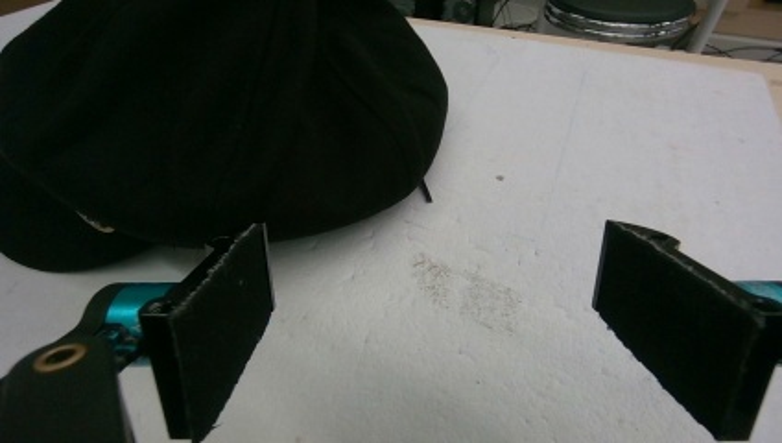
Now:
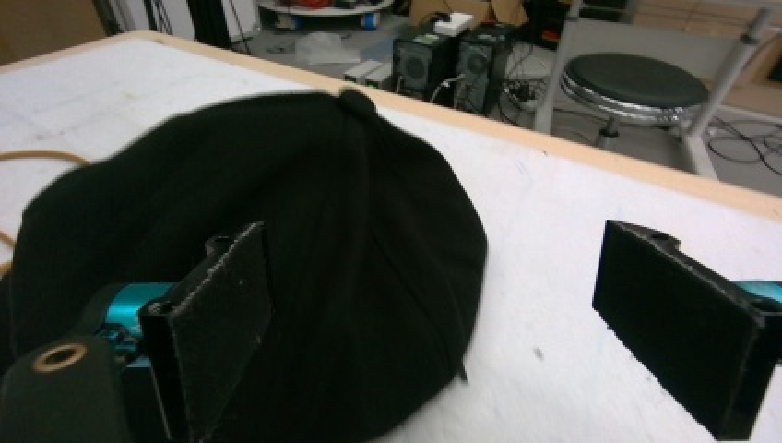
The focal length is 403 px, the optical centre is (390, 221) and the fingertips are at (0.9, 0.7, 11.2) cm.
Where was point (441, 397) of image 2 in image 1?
[406, 211]
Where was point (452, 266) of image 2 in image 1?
[408, 94]
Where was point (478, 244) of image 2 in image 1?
[435, 81]
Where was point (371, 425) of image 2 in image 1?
[339, 211]
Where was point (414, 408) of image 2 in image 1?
[383, 208]
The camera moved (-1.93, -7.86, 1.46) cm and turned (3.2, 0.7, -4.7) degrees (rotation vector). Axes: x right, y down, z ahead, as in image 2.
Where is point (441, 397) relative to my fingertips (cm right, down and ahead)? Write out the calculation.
Same point in image 1: (406, 211)
Lens distortion: small
Without the rotation = (406, 211) rotated by (-3.2, -0.7, 4.7) degrees = (401, 235)
Parallax in y = 235 - 397 = -162 px
Pixels from centre = 235 - 221 = 14 px
Depth = (focal length * move down - pixels from centre * move ahead) / parallax = (403 * (-7.86) - 14 * 1.46) / (-162) = (-3167.58 - 20.44) / (-162) = -3188.02 / (-162) = 19.7 cm
Right of the camera = (x - centre x) * depth / focal length = (441 - 390) * 19.7 / 403 = 2.5 cm
Down from the camera = (y - centre y) * depth / focal length = (397 - 221) * 19.7 / 403 = 8.6 cm
Offset = (right, down, depth) - fingertips = (2.5, 8.6, 19.7) - (0.9, 0.7, 11.2) = (1.6, 7.9, 8.5) cm
Would closing now pinch that exact spot? no
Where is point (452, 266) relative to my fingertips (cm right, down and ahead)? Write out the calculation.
Same point in image 1: (408, 94)
Lens distortion: small
Without the rotation = (408, 94) rotated by (-3.2, -0.7, 4.7) degrees = (412, 120)
Parallax in y = 120 - 266 = -146 px
Pixels from centre = 120 - 221 = -101 px
Depth = (focal length * move down - pixels from centre * move ahead) / parallax = (403 * (-7.86) - (-101) * 1.46) / (-146) = (-3167.58 - (-147.46)) / (-146) = -3020.12 / (-146) = 20.7 cm
Right of the camera = (x - centre x) * depth / focal length = (452 - 390) * 20.7 / 403 = 3.2 cm
Down from the camera = (y - centre y) * depth / focal length = (266 - 221) * 20.7 / 403 = 2.3 cm
Offset = (right, down, depth) - fingertips = (3.2, 2.3, 20.7) - (0.9, 0.7, 11.2) = (2.3, 1.6, 9.5) cm
Would closing now pinch that exact spot? no
